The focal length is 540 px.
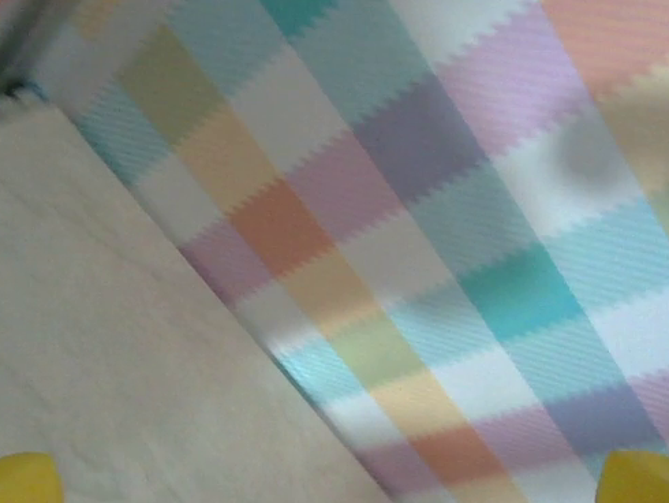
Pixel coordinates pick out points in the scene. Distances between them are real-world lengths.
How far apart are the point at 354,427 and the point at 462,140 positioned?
0.391m

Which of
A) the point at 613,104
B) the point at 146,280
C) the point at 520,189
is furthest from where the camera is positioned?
the point at 146,280

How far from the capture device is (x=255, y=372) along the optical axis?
618 mm

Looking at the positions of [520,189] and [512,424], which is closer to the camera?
[520,189]

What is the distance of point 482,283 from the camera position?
0.516 metres

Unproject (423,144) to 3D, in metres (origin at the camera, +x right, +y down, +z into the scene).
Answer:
(0.077, -0.092, 0.468)

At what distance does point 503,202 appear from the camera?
0.472 metres

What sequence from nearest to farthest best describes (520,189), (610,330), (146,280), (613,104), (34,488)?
(34,488) → (613,104) → (520,189) → (610,330) → (146,280)

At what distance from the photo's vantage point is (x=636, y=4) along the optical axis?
0.373m

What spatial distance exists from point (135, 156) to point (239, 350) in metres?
0.242

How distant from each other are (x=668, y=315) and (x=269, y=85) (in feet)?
1.339

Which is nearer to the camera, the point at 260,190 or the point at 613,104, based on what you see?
the point at 613,104

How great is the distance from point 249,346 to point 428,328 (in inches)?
8.33

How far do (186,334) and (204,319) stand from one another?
0.108 ft

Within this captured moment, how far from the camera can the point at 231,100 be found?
50.5 centimetres

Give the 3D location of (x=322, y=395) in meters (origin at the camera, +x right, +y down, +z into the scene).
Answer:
(-0.015, 0.180, 0.661)

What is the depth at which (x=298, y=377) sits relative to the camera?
2.161ft

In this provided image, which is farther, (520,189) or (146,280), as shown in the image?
(146,280)

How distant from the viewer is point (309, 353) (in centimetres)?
63.2

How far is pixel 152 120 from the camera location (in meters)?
0.542

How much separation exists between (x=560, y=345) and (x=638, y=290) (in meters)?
0.090

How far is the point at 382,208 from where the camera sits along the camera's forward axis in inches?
20.09

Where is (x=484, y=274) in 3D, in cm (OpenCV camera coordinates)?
(14.2, 2.2, 51.1)
